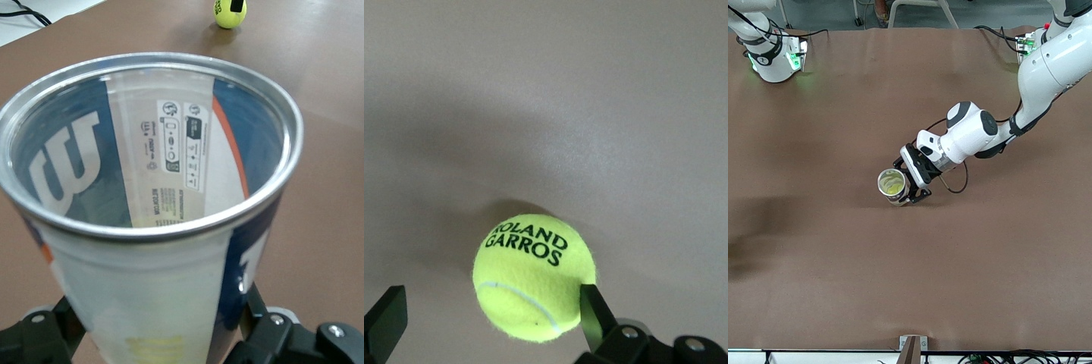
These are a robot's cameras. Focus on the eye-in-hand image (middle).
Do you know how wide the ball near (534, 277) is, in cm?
The ball near (534, 277): about 5.6 cm.

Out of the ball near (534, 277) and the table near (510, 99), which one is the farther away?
The more distant is the table.

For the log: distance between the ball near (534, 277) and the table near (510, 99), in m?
I get 0.097 m.

